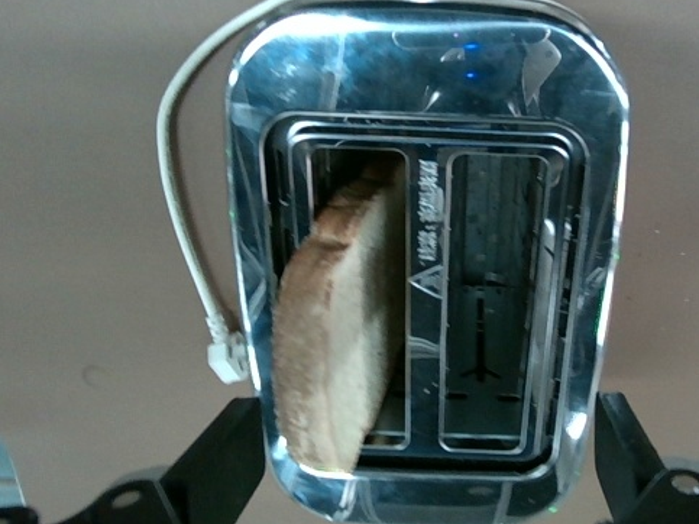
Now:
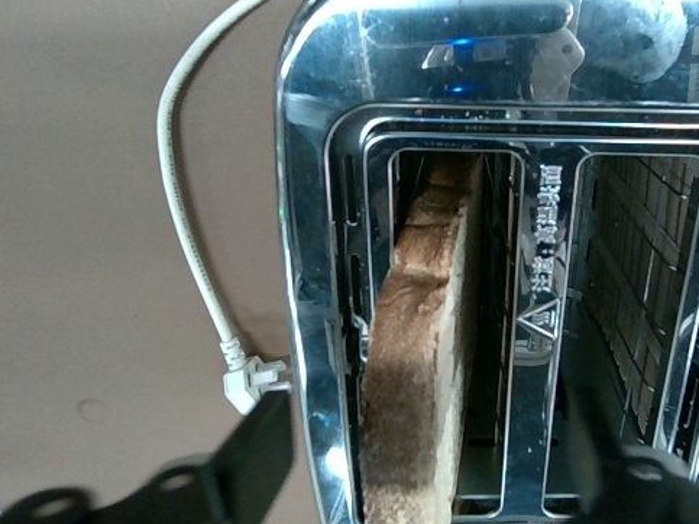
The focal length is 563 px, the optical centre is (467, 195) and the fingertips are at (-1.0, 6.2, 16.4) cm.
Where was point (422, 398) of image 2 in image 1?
[316, 327]
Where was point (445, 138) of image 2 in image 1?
[350, 139]
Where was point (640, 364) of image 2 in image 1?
[527, 329]
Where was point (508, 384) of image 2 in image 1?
[406, 336]
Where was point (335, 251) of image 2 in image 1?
[269, 224]
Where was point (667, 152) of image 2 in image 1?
[518, 153]
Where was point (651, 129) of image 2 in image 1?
[508, 135]
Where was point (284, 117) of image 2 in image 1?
[230, 121]
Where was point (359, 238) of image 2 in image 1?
[289, 214]
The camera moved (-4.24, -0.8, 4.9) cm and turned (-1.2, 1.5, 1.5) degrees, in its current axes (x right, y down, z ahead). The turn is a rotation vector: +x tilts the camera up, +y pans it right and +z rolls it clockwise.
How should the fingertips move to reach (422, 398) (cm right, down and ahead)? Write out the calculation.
Match in image 1: (316, 327)
Lens distortion: small
Corrected for the turn = (316, 327) rotated by (1.2, -1.5, -1.5) degrees = (304, 320)
Shift in x = 304 - 422 = -118 px
Pixels from centre = 304 - 467 = -163 px
Depth = (focal length * move right - pixels from centre * move ahead) / shift = (563 * (-4.24) - (-163) * 4.9) / (-118) = (-2387.12 - (-798.7)) / (-118) = -1588.42 / (-118) = 13.5 cm
Right of the camera = (x - centre x) * depth / focal length = (422 - 467) * 13.5 / 563 = -1.1 cm
Down from the camera = (y - centre y) * depth / focal length = (398 - 195) * 13.5 / 563 = 4.9 cm
From the fingertips = (right, down, depth) - fingertips = (-1.1, 4.9, 13.5) - (-1.0, 6.2, 16.4) = (-0.1, -1.3, -2.9) cm
Is that point where the fingertips would close? maybe
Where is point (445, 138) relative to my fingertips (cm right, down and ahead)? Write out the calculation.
Match in image 1: (350, 139)
Lens distortion: small
Corrected for the turn = (350, 139) rotated by (1.2, -1.5, -1.5) degrees = (333, 130)
Shift in x = 333 - 445 = -112 px
Pixels from centre = 333 - 467 = -134 px
Depth = (focal length * move right - pixels from centre * move ahead) / shift = (563 * (-4.24) - (-134) * 4.9) / (-112) = (-2387.12 - (-656.6)) / (-112) = -1730.52 / (-112) = 15.5 cm
Right of the camera = (x - centre x) * depth / focal length = (445 - 467) * 15.5 / 563 = -0.6 cm
Down from the camera = (y - centre y) * depth / focal length = (138 - 195) * 15.5 / 563 = -1.6 cm
From the fingertips = (right, down, depth) - fingertips = (-0.6, -1.6, 15.5) - (-1.0, 6.2, 16.4) = (0.4, -7.8, -0.9) cm
Is that point where the fingertips would close? no
